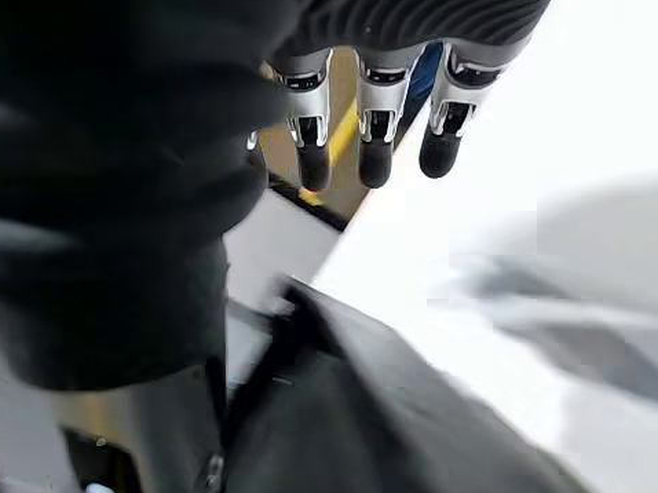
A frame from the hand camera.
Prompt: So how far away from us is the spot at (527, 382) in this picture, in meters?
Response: Estimated at 0.124 m.

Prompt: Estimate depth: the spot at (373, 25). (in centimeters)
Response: Around 6.4 cm.

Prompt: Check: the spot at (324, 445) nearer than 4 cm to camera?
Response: no

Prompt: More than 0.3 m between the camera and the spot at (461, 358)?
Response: no

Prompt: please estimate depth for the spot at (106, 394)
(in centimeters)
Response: Somewhere near 6.2 cm.

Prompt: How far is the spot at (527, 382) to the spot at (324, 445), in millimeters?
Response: About 67 mm.

